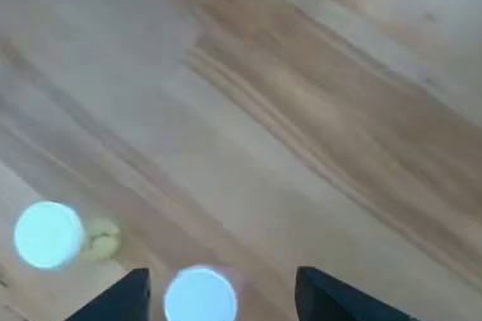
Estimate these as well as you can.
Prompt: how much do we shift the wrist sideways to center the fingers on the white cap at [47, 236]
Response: 67 millimeters left

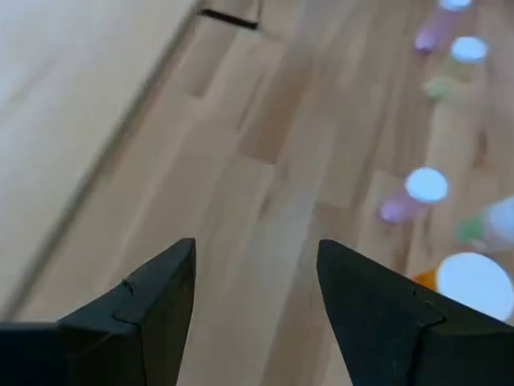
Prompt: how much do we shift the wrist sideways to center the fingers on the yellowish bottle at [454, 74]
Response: 200 millimeters right

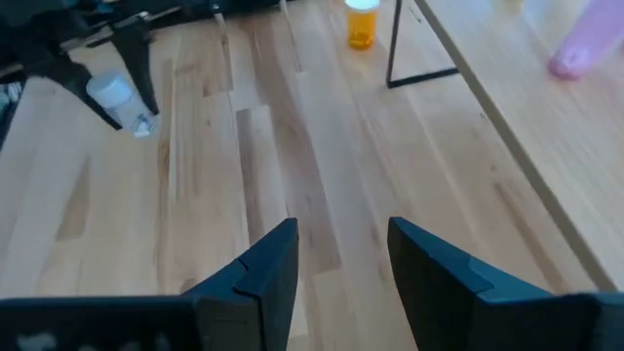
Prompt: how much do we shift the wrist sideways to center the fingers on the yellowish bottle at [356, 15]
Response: 38 millimeters right

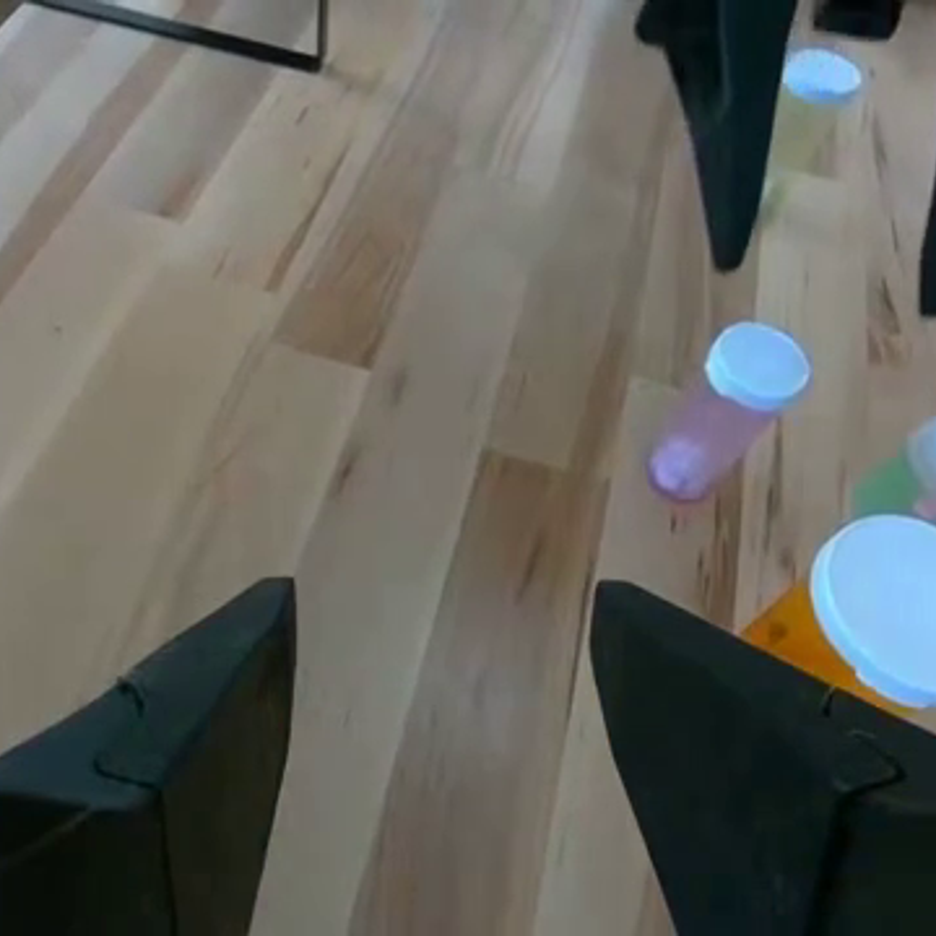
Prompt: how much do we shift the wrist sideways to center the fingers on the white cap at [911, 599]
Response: 110 millimeters right

